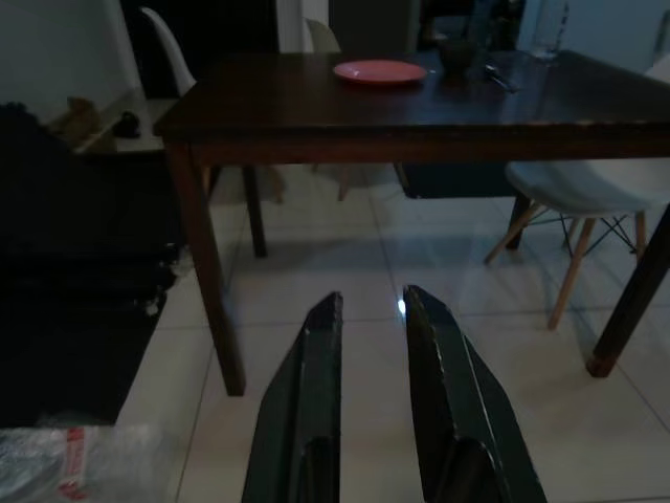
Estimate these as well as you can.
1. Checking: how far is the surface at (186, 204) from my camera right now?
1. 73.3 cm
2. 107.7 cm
1
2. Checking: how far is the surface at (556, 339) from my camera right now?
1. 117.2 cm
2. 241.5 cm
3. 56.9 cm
1
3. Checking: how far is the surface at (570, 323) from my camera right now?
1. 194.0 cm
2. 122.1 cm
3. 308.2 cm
2
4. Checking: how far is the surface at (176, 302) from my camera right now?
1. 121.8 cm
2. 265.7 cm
1
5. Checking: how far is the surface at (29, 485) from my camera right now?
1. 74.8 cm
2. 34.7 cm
1
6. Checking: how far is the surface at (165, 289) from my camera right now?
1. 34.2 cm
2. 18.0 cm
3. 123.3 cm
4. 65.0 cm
3
